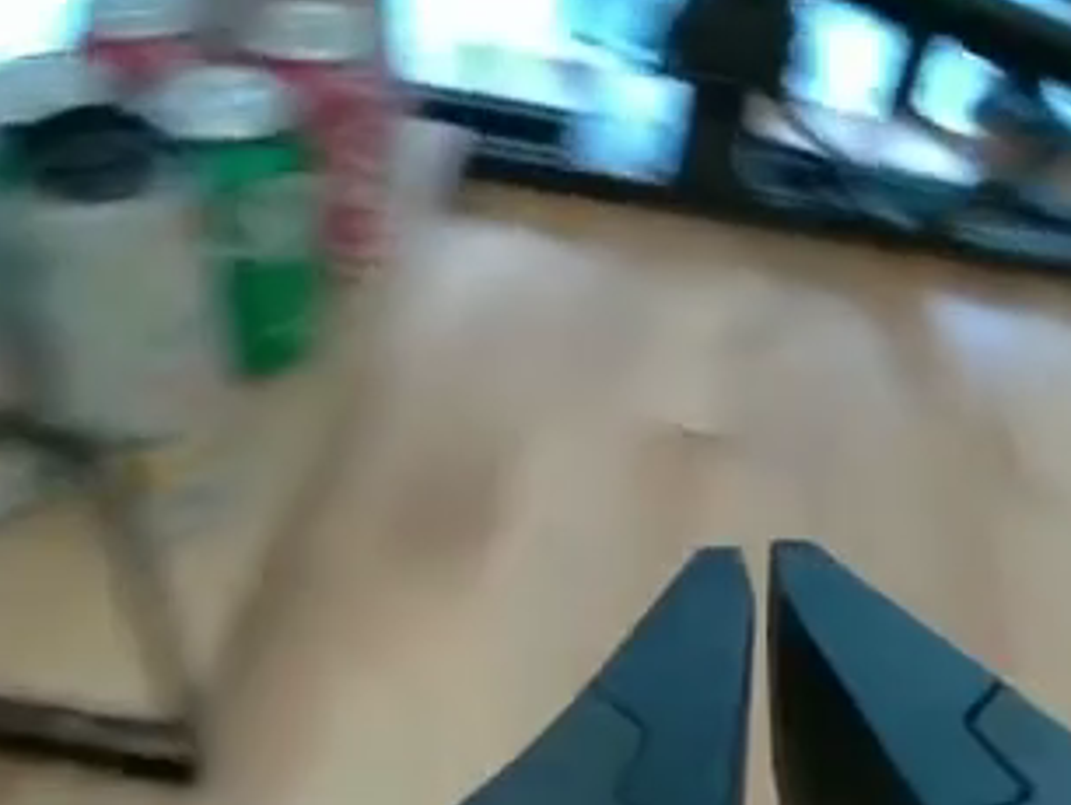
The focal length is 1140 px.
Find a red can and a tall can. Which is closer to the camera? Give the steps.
Red can: at (313, 43), depth ≈ 47.3 cm
Tall can: at (110, 222), depth ≈ 33.2 cm
Compare the depths: 33.2 < 47.3
Answer: tall can
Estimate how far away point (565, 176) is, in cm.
70.4
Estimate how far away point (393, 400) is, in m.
0.561
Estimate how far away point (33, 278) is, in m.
0.344
